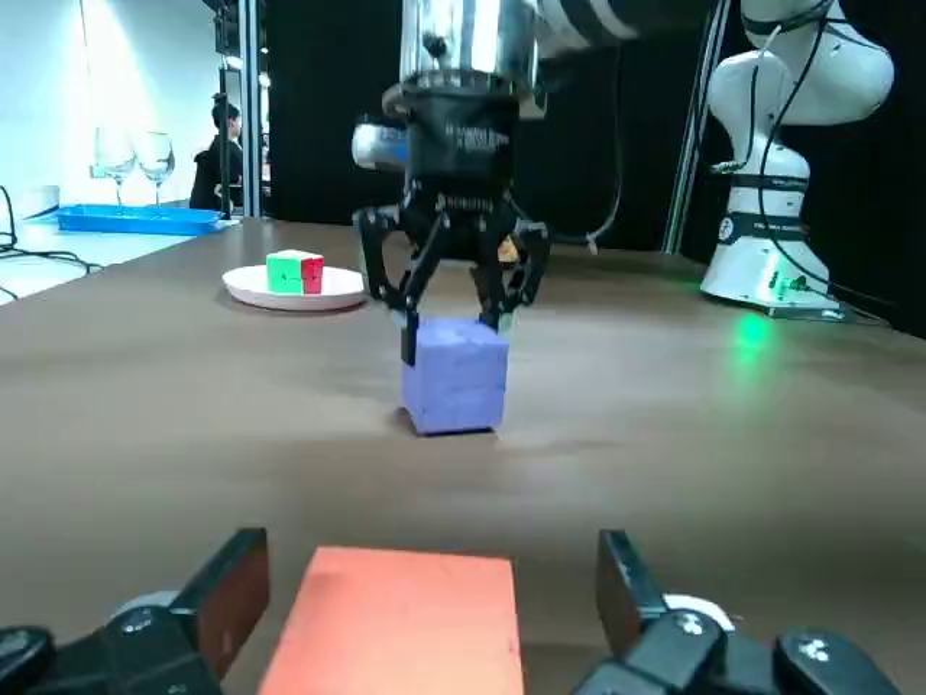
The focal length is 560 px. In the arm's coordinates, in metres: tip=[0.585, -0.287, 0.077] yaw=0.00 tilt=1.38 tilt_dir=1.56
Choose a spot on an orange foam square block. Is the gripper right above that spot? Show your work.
Orange foam square block: at (384, 621)
Where the gripper would land: (433, 582)
Error right in the picture: about -0.011 m
Error up in the picture: about -0.016 m
Picture right, in the arm's axes = (cos(yaw), sin(yaw)) = (cos(0.00), sin(0.00)) = (1.000, 0.000)
Picture up, in the arm's axes = (-sin(yaw), cos(yaw)) = (0.000, 1.000)
Move = error right * picture right + error up * picture up = -0.011 * (1.000, 0.000) + (-0.016) * (0.000, 1.000) = (-0.011, -0.016) m
Target = tip + move = (0.585, -0.287) + (-0.011, -0.016) = (0.574, -0.303) m
Distance to move = sqrt((-0.011)^2 + (-0.016)^2) = 0.019 m
Lined up (within 0.02 m)? 0.019 < 0.02, so yes
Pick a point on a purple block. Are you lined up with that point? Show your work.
Purple block: at (455, 382)
Where the gripper would land: (433, 582)
Error right in the picture: about -0.001 m
Error up in the picture: about 0.213 m
Picture right, in the arm's axes = (cos(yaw), sin(yaw)) = (cos(0.00), sin(0.00)) = (1.000, 0.000)
Picture up, in the arm's axes = (-sin(yaw), cos(yaw)) = (0.000, 1.000)
Move = error right * picture right + error up * picture up = -0.001 * (1.000, 0.000) + 0.213 * (0.000, 1.000) = (-0.001, 0.213) m
Target = tip + move = (0.585, -0.287) + (-0.001, 0.213) = (0.584, -0.074) m
Distance to move = sqrt((-0.001)^2 + 0.213^2) = 0.213 m
Lined up (within 0.02 m)? 0.213 >= 0.02, so no
